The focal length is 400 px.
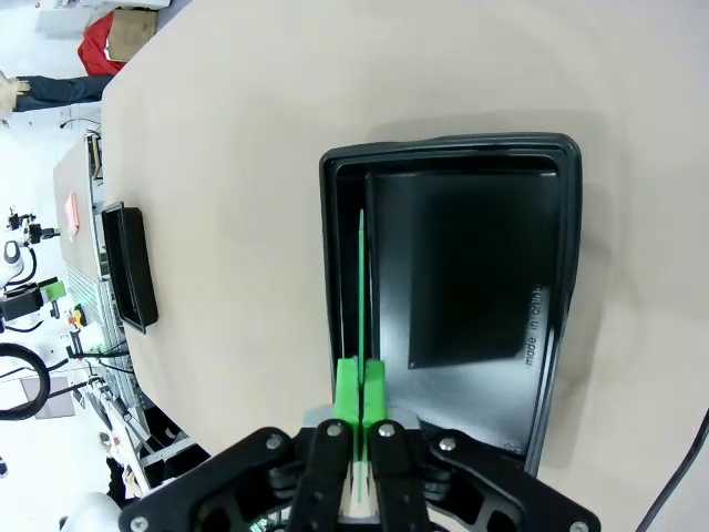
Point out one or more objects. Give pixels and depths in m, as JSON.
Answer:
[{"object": "tray", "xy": [558, 278], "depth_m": 0.151}]

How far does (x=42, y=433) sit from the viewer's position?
2181 mm

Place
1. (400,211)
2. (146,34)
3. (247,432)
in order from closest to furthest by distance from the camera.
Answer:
(400,211), (247,432), (146,34)

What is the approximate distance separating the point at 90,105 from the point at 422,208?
11.540 ft

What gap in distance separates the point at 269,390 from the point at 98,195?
140.7 centimetres

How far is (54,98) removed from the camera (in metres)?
1.956

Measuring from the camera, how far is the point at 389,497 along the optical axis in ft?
0.256

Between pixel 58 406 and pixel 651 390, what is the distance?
3.133m

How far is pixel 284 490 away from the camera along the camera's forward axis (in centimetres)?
9.8

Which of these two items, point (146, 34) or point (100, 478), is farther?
point (100, 478)

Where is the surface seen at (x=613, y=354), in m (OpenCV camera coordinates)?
(0.127, 0.038, 0.163)

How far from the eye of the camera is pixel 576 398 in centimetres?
17.9

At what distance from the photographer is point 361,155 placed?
0.203m

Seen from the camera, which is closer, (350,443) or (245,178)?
(350,443)

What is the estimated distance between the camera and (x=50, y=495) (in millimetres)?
2192

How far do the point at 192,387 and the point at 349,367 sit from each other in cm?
43.8

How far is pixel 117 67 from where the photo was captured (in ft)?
7.249

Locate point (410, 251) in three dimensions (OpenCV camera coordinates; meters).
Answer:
(0.032, -0.015, 0.227)
